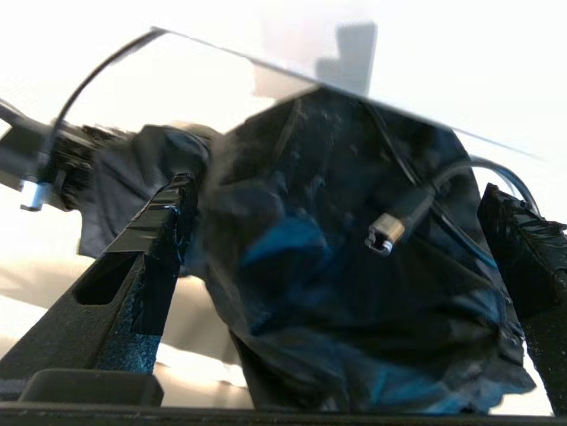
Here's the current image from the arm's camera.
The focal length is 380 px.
Q: depth from camera for the spot at pixel (195, 100)
I need it in mm.
A: Approximately 199 mm
Q: In terms of distance to the camera, which is greater: the spot at pixel (364, 207) or the spot at pixel (59, 148)?
A: The spot at pixel (59, 148)
Q: distance camera the spot at pixel (323, 141)
I need it in mm.
A: Approximately 160 mm
Q: Now find how far the spot at pixel (195, 100) is from the spot at pixel (73, 130). I need it in mm.
A: Approximately 62 mm
Q: Order the spot at pixel (211, 94) and the spot at pixel (459, 302) by distance to the camera: which is closest?
A: The spot at pixel (459, 302)
Q: What depth does the camera see the spot at pixel (73, 130) at? I need it in mm.
A: Approximately 196 mm
